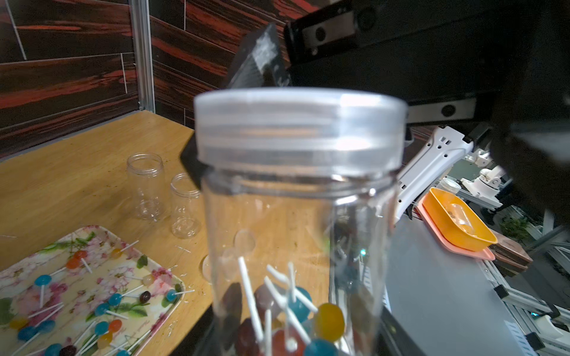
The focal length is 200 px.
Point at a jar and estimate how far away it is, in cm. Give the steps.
Pixel: (145, 167)
Edge pixels: (143, 152), (150, 219)
Size in the image = sqrt((150 - 143)^2 + (219 - 152)^2) = 67 px
Real size: about 12.9 cm
Distance from the camera = focal length * real size / size in the image = 200 * 12.9 / 67 = 38.5 cm
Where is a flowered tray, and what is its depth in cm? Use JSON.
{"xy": [78, 288], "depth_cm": 28.5}
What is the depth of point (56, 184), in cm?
38.9
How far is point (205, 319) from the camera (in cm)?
6.7
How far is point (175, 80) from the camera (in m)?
0.657
